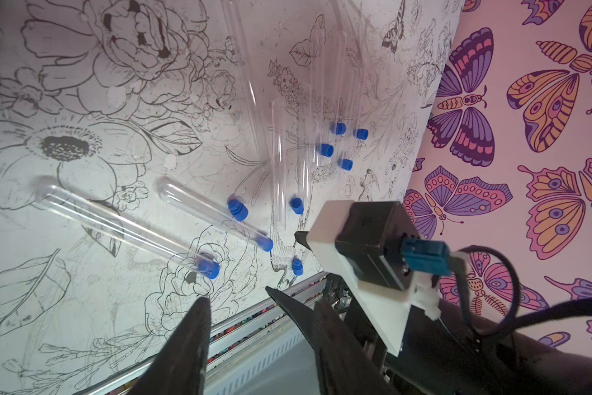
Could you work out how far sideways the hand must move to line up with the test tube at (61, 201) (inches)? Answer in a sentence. Taken left-right from the claw, the test tube at (61, 201) is located 5.1 in left.
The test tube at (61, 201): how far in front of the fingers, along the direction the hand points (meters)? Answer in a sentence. For the fingertips to be even with the test tube at (61, 201), the arm must advance 0.068 m.
